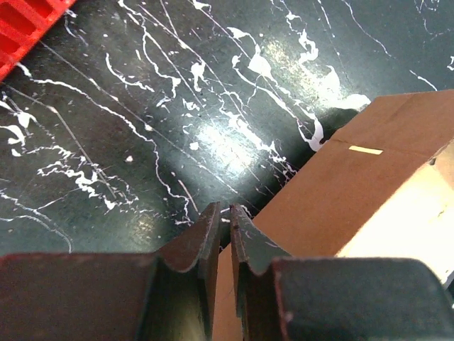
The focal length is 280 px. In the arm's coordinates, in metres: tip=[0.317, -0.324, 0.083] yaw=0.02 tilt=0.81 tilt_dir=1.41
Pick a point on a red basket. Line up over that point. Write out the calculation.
Red basket: at (25, 19)
Where the gripper would land: (208, 191)
Gap right in the image ≈ -0.108 m
Gap up in the image ≈ 0.103 m
Image right, in the arm's axes = (cos(yaw), sin(yaw)) = (cos(0.02), sin(0.02)) = (1.000, 0.020)
Image up, in the arm's axes = (-sin(yaw), cos(yaw)) = (-0.020, 1.000)
Move = gap right · image right + gap up · image up = -0.108 · (1.000, 0.020) + 0.103 · (-0.020, 1.000) = (-0.110, 0.101) m
Goal = tip + move = (0.317, -0.324) + (-0.110, 0.101) = (0.207, -0.223) m
Distance to move = √((-0.110)² + 0.101²) = 0.149 m
Lined up to begin with (within 0.02 m)? 0.149 ≥ 0.02, so no
